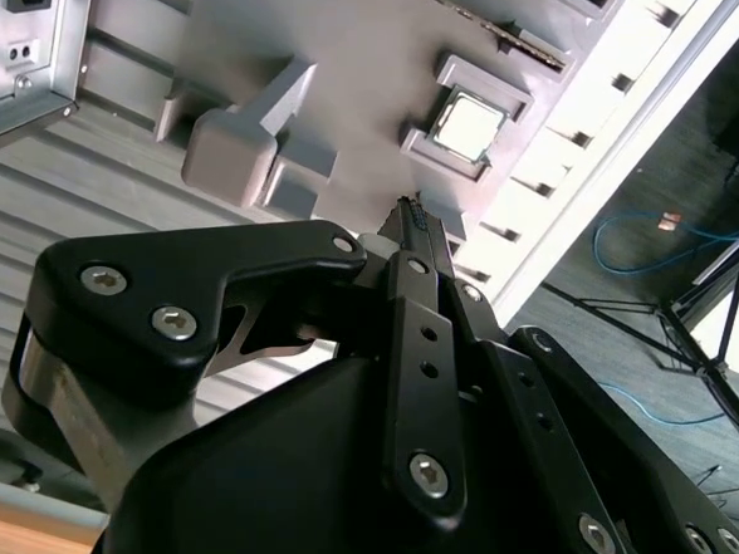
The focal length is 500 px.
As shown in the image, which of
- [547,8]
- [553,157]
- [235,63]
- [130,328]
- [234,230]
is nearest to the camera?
[130,328]

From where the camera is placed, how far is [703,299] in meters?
1.220

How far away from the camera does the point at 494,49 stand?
11.16 inches

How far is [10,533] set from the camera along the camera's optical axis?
0.821 metres

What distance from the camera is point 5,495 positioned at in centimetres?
85.1

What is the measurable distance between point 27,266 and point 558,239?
411 mm

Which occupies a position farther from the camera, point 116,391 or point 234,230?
point 234,230

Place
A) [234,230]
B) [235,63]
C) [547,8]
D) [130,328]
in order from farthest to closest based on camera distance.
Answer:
[235,63], [547,8], [234,230], [130,328]

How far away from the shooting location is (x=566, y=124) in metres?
0.311

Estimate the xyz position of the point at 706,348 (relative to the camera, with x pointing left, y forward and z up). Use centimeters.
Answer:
(-87.8, 127.7, -18.6)

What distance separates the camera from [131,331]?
7.0 cm

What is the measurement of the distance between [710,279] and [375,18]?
46.76 inches

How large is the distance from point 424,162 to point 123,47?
0.650 ft

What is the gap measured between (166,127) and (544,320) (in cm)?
134.0

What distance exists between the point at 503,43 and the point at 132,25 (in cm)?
21.9

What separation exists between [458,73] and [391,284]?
0.211 meters

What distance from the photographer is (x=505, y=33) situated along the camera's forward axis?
257mm

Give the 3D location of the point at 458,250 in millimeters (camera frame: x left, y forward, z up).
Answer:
(-56, 314, 17)

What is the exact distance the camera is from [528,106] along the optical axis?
28.8cm

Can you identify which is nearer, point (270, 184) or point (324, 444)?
point (324, 444)

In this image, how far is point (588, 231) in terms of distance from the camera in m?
1.295

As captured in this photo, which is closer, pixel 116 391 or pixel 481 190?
pixel 116 391

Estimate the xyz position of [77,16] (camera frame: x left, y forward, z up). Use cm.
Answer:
(16.9, 28.2, 15.0)
